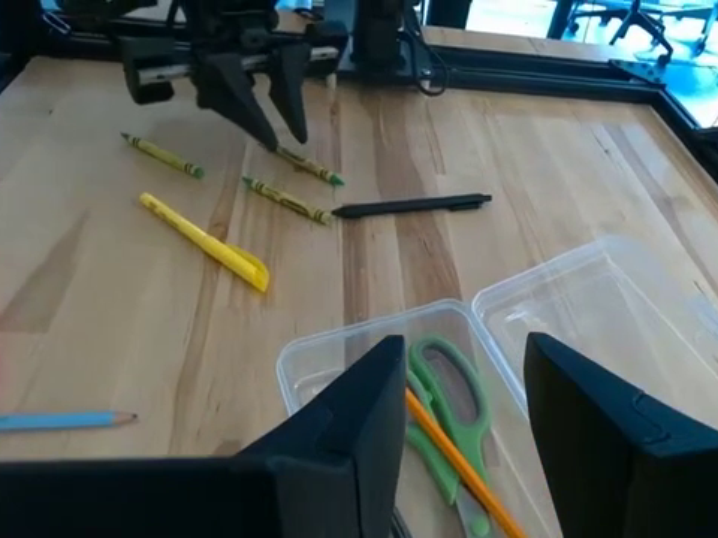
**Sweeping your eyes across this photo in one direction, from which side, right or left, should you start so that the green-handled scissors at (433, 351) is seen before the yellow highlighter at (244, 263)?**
right

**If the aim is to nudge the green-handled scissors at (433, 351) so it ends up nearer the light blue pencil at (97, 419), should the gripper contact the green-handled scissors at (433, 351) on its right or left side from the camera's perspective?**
right

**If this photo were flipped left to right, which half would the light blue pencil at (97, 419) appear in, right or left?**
right

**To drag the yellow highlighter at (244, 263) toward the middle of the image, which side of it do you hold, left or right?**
right

